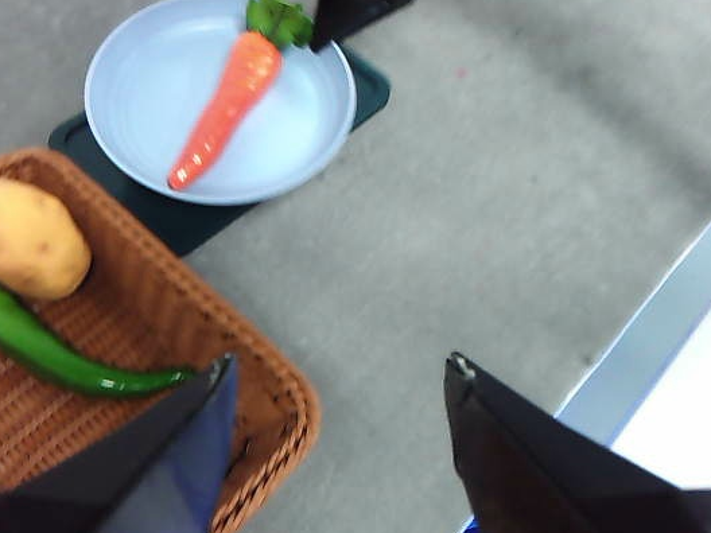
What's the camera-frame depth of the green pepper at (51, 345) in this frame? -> About 14.9 inches
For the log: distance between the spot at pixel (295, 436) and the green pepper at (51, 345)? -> About 6.4 inches
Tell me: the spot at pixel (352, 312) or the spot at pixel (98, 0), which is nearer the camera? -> The spot at pixel (352, 312)
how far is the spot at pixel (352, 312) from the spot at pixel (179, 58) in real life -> About 11.5 inches
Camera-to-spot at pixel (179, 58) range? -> About 21.7 inches
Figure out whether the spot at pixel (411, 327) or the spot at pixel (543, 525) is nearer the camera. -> The spot at pixel (543, 525)
